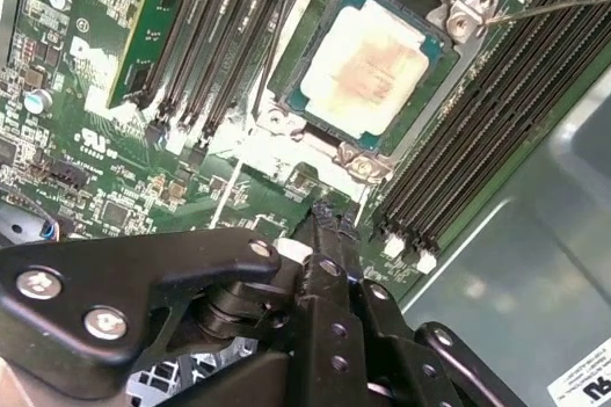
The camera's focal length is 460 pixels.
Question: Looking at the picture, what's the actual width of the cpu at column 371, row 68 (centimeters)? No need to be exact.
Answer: 4 centimeters wide.

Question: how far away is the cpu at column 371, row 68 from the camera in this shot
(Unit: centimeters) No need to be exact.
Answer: It's about 19 centimeters away.

